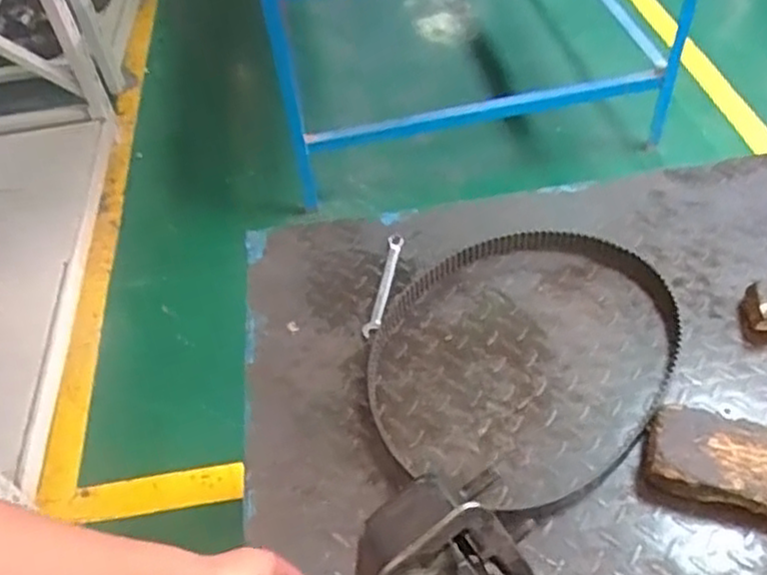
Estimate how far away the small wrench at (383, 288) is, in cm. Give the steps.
Edges: (397, 234), (367, 339)
Actual size across the view ≈ 14.6 cm
Size in the image = √((397 − 367)² + (339 − 234)²) = 109 px
Focal length ≈ 700 px
Depth = focal length × actual size ÷ size in the image = 700 × 14.6 ÷ 109 = 93.8 cm
